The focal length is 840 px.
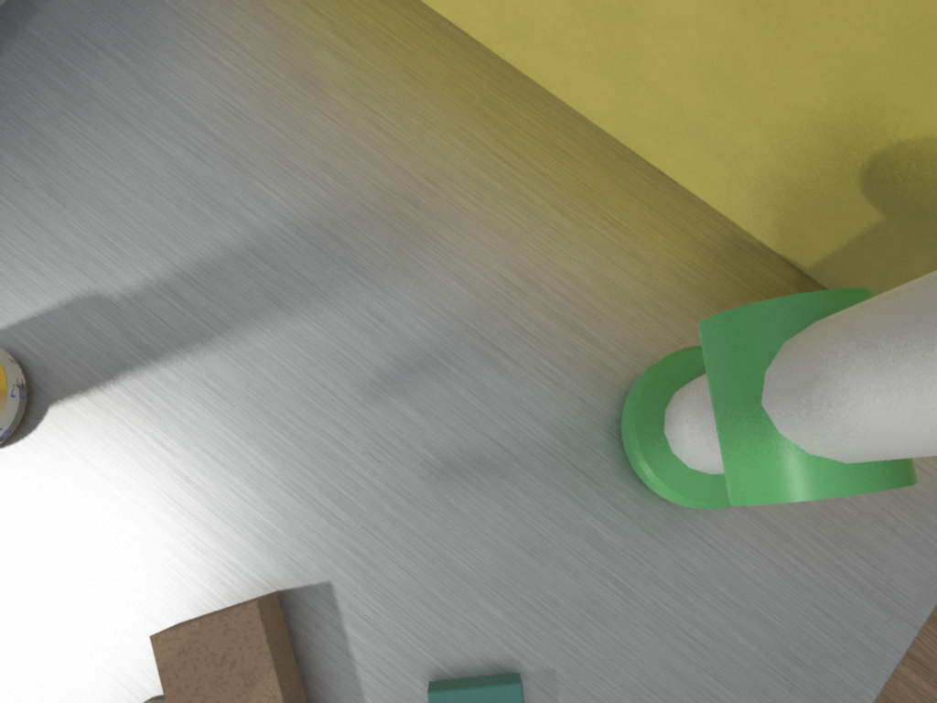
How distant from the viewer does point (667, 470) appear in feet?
1.878

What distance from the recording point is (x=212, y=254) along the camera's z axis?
633 millimetres

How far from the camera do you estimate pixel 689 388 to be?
538 mm

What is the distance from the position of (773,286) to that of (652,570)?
0.751ft

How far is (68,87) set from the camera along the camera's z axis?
656 mm

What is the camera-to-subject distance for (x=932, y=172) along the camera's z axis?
447mm

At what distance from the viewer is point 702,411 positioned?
48.5cm

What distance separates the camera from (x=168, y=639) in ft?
1.750

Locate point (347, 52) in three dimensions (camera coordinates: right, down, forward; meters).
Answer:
(-0.095, -0.235, 0.661)

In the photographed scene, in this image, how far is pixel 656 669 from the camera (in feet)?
1.917

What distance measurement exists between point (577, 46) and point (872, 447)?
35.5 cm

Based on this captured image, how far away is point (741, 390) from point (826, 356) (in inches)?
2.69

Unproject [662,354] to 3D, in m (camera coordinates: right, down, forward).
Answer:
(0.144, 0.002, 0.621)

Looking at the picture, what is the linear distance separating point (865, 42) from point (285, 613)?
1.632 feet

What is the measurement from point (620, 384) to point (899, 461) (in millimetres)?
250

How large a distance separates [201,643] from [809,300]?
41.4 cm

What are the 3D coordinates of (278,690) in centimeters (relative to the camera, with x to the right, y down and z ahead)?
(-12.0, 21.3, 52.9)

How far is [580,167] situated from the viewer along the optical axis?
2.118ft
